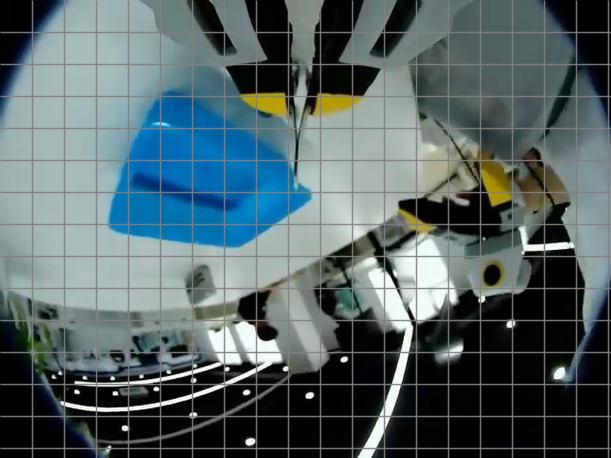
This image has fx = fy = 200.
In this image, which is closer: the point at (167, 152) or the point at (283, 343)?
Looking at the point at (167, 152) and the point at (283, 343), what sits nearer the lens is the point at (167, 152).
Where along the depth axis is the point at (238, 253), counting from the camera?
As far as I can tell, the point at (238, 253) is 42.2cm from the camera.
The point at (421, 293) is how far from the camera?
From the lens, the point at (421, 293) is about 335.0cm away.
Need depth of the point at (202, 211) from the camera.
The point at (202, 211) has a depth from the camera of 21.8cm.
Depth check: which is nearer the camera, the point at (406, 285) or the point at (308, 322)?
Weighing the point at (406, 285) against the point at (308, 322) for camera distance, the nearer is the point at (406, 285).
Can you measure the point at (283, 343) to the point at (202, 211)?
Measured in 3D, the distance from the point at (283, 343) to the point at (202, 211) is 418.3cm.
